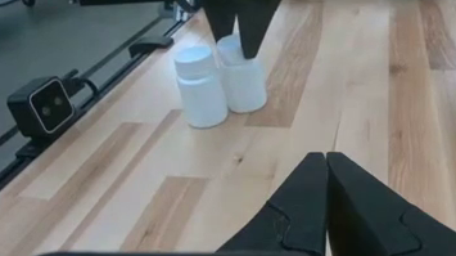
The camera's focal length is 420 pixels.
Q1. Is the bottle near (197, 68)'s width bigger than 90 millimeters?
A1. no

